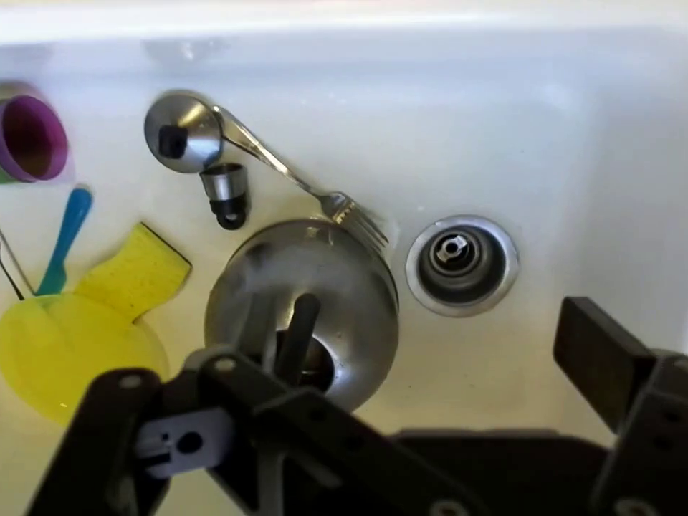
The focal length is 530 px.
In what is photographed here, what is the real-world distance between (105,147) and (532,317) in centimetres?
46.2

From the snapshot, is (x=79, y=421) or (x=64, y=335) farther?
(x=64, y=335)

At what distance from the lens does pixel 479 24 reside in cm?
35.1

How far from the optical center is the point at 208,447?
0.114 metres

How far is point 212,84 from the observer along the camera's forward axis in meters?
0.475

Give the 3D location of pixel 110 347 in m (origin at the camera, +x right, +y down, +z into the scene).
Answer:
(-0.258, 0.099, 0.567)

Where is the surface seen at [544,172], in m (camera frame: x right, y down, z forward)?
(0.183, -0.079, 0.496)

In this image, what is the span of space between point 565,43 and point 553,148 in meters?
0.113

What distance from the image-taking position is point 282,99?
0.479 m

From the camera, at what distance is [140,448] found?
9.3 cm

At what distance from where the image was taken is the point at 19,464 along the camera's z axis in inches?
23.39

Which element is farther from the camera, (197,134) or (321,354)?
(197,134)

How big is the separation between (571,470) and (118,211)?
524 mm

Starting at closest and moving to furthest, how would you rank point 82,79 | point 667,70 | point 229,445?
1. point 229,445
2. point 667,70
3. point 82,79

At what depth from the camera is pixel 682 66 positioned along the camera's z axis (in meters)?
0.396

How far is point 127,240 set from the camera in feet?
1.771

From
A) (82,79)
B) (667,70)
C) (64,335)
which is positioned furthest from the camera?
(64,335)

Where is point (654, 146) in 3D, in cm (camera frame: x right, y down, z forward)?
(25.2, -9.1, 44.4)

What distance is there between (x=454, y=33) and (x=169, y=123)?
0.261m

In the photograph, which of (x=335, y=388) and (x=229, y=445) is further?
(x=335, y=388)

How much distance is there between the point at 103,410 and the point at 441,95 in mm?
435

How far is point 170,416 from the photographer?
0.107 metres

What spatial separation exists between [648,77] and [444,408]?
0.374 metres
